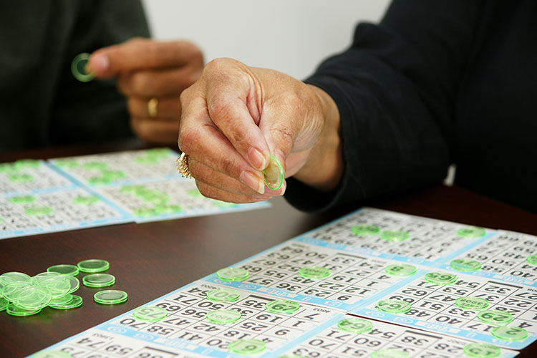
**Question:** Report the depth value at point (442, 230).
**Answer:** 67.3 cm.

**Question:** For this image, determine the depth of the green translucent bingo chip seen at (247, 346).
**Answer:** 49.9 cm.

**Question:** Estimate the distance between the camera and point (187, 258).
**Answer:** 62.1 cm.

